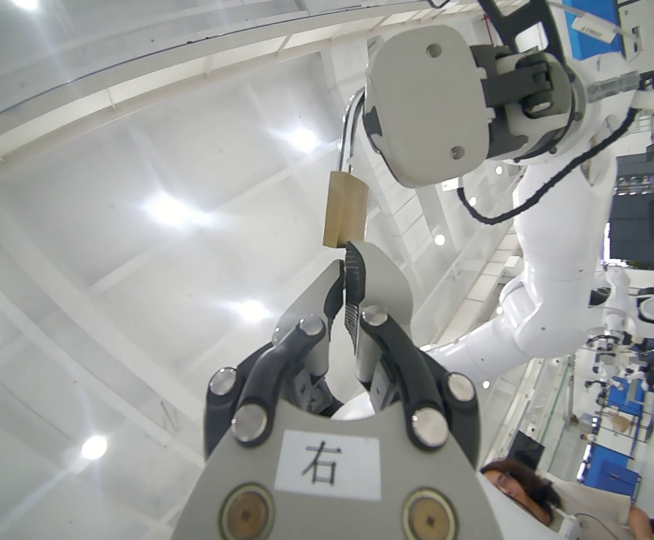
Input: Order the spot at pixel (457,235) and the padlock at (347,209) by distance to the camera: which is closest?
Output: Measured from the camera, the closer of the spot at pixel (457,235) and the padlock at (347,209) is the padlock at (347,209).
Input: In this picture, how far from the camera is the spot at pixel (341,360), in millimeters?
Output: Along the camera's viewing axis, the spot at pixel (341,360) is 3800 mm out.
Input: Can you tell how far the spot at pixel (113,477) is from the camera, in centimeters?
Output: Seen from the camera, the spot at pixel (113,477) lies at a depth of 227.5 cm.
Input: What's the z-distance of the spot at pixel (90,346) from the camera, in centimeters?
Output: The spot at pixel (90,346) has a depth from the camera of 208.3 cm.
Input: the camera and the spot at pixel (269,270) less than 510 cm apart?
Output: Yes
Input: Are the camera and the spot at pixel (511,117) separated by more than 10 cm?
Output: Yes
